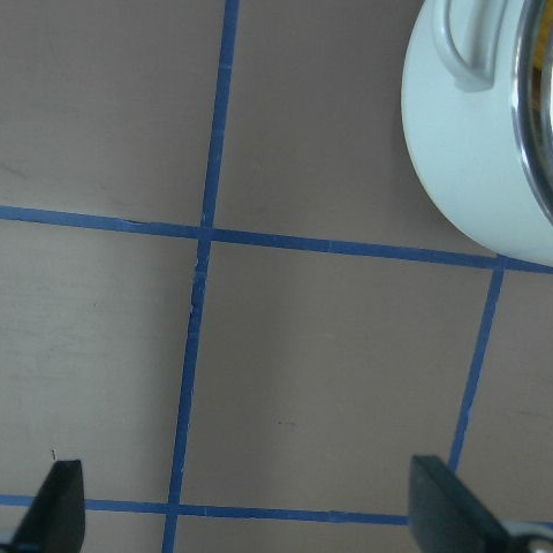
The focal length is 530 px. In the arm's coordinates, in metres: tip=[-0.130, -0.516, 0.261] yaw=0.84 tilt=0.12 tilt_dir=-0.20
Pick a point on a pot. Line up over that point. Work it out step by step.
Pot: at (482, 92)
Where the gripper would land: (195, 283)
Offset right in the picture ≈ 0.141 m
Offset up in the picture ≈ 0.125 m
Picture right, in the arm's axes = (cos(yaw), sin(yaw)) = (cos(0.84), sin(0.84)) = (0.667, 0.745)
Picture up, in the arm's axes = (-sin(yaw), cos(yaw)) = (-0.745, 0.667)
Move = offset right × picture right + offset up × picture up = 0.141 × (0.667, 0.745) + 0.125 × (-0.745, 0.667) = (0.001, 0.188) m
Goal = tip + move = (-0.130, -0.516) + (0.001, 0.188) = (-0.129, -0.328) m
Length of the move = √(0.001² + 0.188²) = 0.188 m
Already lined up (within 0.02 m)? 0.188 ≥ 0.02, so no
